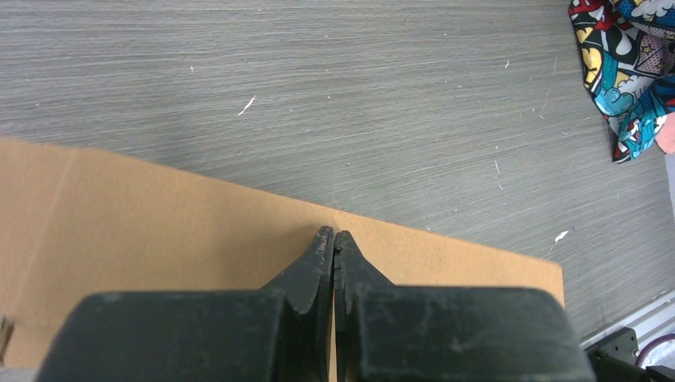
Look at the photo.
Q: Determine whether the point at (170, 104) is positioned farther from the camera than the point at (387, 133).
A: no
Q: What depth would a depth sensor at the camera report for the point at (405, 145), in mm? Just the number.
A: 384
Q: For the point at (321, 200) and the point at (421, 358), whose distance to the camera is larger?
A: point at (321, 200)
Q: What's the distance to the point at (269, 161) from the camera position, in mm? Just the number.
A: 327
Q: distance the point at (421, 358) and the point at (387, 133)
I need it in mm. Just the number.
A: 358
